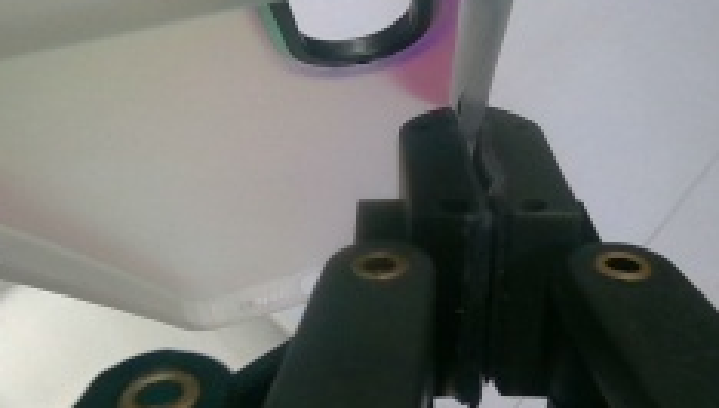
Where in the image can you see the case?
[121,148]

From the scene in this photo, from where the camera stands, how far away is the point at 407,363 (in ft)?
0.213

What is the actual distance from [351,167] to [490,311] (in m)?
0.078

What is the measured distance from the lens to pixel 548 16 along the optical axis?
436 mm

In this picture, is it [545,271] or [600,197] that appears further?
[600,197]

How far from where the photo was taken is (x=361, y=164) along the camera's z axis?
0.531ft

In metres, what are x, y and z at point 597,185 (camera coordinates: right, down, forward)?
(0.134, -0.010, 0.364)

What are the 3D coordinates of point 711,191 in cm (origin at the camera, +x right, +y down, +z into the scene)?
(20.2, -0.7, 36.6)

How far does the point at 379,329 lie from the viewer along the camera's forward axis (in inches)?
2.76

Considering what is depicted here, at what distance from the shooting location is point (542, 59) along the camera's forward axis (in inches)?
16.32

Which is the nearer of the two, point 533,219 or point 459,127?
point 533,219

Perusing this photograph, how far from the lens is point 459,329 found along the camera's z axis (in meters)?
0.090

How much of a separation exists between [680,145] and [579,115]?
63mm

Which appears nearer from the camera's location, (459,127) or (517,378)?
(517,378)

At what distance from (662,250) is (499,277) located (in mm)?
293

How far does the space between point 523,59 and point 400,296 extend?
14.43 inches

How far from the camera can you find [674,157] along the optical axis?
37.7 centimetres

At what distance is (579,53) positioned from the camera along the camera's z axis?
41.9 centimetres
